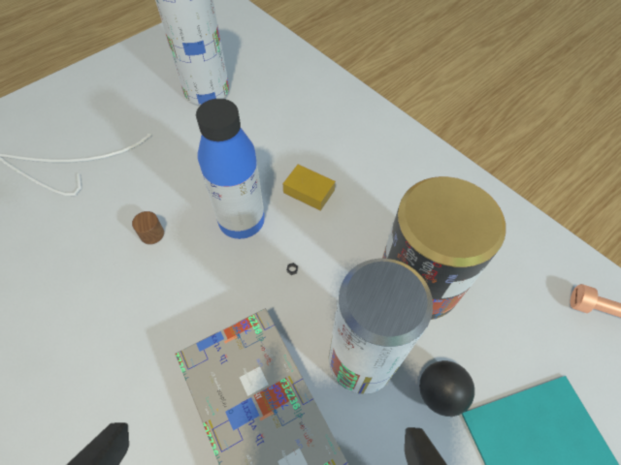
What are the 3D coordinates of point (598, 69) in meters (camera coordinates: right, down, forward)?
(1.113, -0.633, 1.718)

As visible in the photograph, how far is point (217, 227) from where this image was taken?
0.426 metres

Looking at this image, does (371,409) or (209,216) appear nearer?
(371,409)

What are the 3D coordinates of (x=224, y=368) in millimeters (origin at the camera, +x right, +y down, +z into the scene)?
(-63, 99, 323)

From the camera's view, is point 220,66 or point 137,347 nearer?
point 137,347

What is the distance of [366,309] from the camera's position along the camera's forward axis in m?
0.243

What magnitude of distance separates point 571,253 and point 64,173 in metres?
0.505

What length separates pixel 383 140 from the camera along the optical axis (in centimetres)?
48.5

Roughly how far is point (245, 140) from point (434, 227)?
152 mm

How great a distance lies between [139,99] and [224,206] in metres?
0.231

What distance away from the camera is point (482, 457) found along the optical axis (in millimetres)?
324

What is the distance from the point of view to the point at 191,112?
1.654ft

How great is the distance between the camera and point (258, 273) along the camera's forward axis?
1.316ft

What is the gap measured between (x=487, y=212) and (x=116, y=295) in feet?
1.020

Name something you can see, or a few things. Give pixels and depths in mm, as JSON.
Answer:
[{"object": "box", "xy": [256, 398], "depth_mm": 313}, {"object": "can", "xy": [376, 323], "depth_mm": 239}, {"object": "tile", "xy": [539, 429], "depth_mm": 333}, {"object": "ball", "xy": [446, 388], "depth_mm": 314}, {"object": "cylinder", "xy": [147, 228], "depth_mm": 397}, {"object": "nut", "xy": [292, 265], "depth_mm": 403}]

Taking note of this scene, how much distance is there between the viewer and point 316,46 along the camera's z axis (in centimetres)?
177.4

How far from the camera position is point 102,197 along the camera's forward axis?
443mm

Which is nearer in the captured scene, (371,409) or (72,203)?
(371,409)
